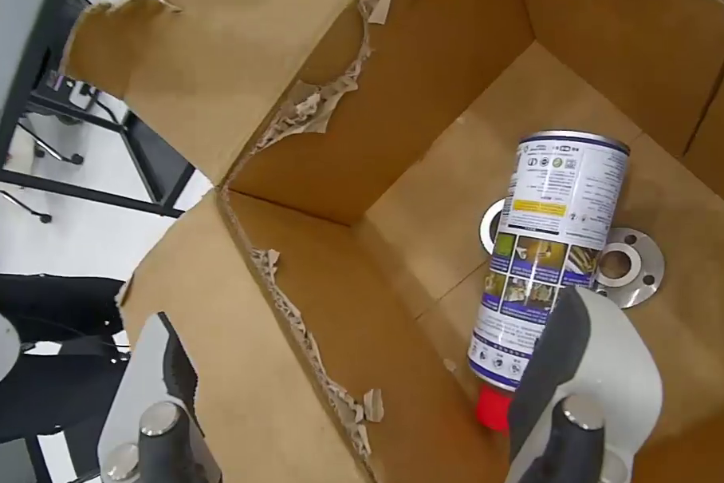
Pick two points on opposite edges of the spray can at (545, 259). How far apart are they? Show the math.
Actual size ≈ 20.0 cm
Edge pixels: (501, 429), (579, 131)
Apparent size = √((579 - 501)² + (429 - 131)²) = 308 px
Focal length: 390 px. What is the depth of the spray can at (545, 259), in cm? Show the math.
Depth = focal length · actual size / apparent size = 390 · 20.0 / 308 = 25.3 cm
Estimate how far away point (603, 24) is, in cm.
20.2
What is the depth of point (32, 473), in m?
1.010
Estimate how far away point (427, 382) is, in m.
0.290
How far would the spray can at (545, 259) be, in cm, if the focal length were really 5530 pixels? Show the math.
Depth = focal length · actual size / apparent size = 5530 · 20.0 / 308 = 359.1 cm
